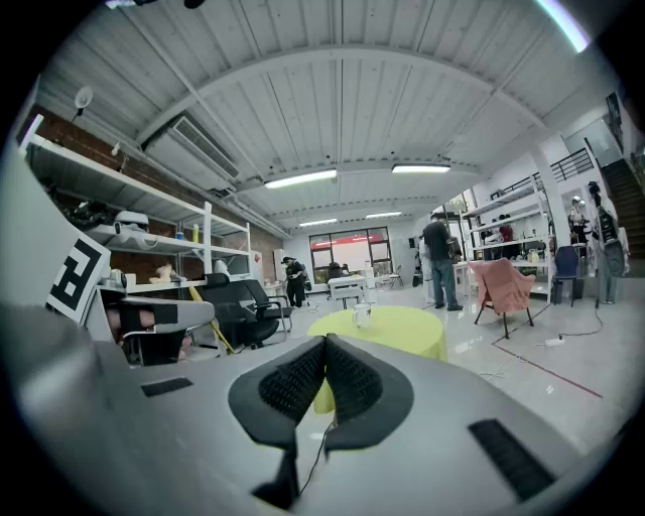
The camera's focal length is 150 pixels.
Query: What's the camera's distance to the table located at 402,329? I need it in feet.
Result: 2.1 ft
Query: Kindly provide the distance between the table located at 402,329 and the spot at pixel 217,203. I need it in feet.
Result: 12.4 ft
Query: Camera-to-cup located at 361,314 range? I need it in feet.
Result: 2.3 ft
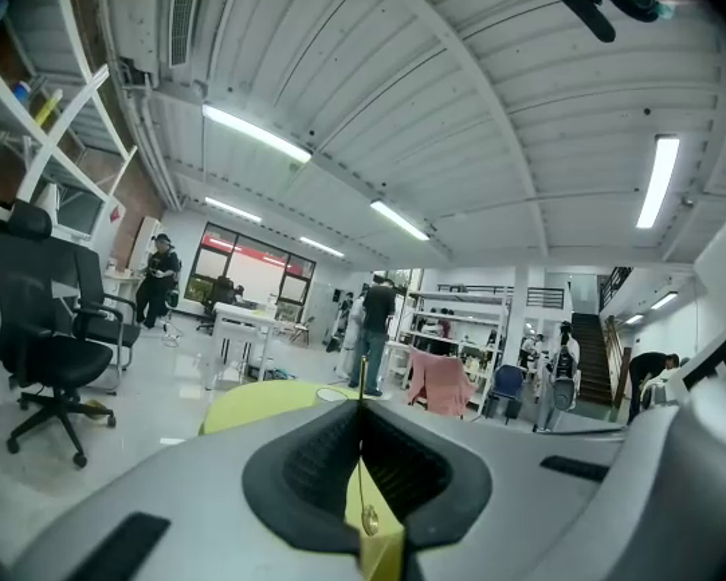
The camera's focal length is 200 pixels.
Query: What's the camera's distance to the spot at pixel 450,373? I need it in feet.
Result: 6.1 ft
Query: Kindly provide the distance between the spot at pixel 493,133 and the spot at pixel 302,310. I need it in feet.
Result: 17.7 ft
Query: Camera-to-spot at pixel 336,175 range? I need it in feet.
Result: 8.8 ft
